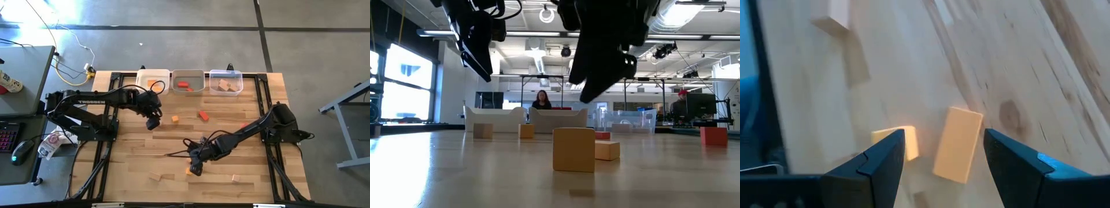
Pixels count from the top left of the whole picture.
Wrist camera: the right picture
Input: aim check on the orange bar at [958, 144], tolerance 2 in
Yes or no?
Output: Yes
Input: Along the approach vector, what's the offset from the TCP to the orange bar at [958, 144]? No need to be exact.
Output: 3 cm more.
